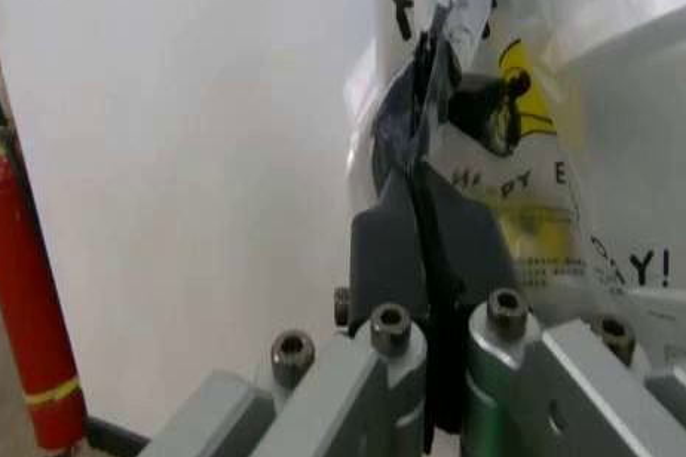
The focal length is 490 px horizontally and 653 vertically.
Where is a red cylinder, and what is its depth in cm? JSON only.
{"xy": [25, 288], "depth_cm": 84.7}
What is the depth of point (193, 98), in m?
0.595
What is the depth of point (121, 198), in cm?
70.1
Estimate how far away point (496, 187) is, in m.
0.422
